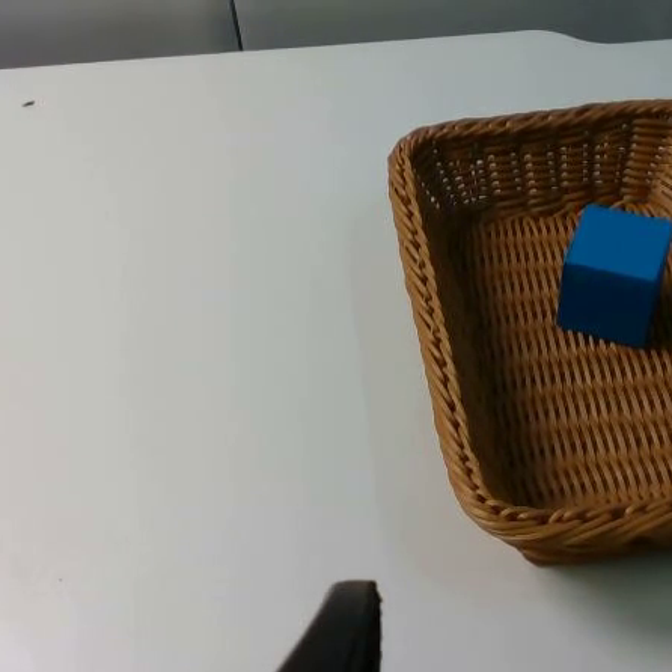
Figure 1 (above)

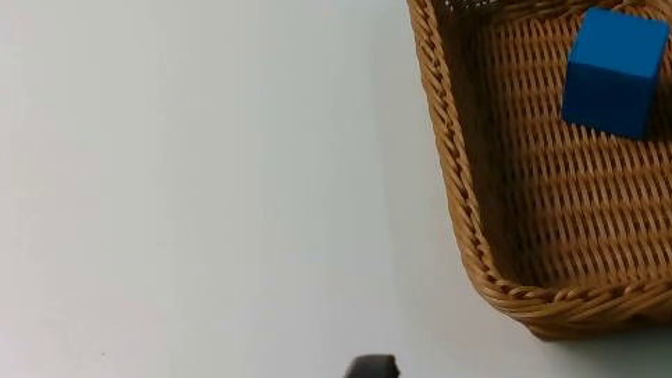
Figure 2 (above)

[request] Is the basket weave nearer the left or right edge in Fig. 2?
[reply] Right
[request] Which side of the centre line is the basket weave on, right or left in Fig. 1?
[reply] Right
